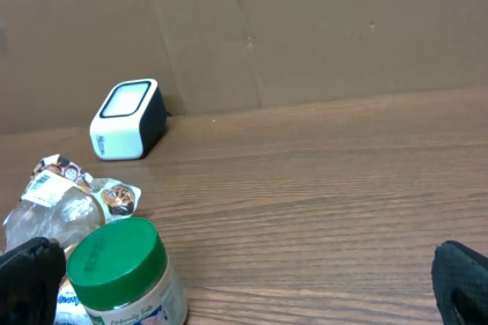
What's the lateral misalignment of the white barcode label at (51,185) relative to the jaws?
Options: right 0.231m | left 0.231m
left 0.231m

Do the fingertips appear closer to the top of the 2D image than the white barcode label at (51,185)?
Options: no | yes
no

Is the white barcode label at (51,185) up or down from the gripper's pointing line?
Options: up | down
down

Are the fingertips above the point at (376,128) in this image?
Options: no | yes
no

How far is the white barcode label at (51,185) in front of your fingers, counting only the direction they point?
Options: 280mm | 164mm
280mm

